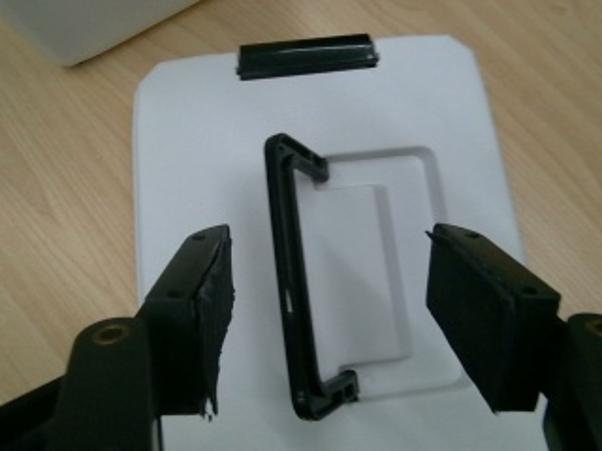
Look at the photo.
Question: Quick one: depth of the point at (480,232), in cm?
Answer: around 19 cm

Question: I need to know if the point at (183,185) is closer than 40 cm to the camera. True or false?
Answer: true

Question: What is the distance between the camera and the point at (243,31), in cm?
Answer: around 24 cm

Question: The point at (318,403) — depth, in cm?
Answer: around 14 cm

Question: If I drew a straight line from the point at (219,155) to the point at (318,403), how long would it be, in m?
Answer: around 0.12 m

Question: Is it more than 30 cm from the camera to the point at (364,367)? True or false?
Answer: false

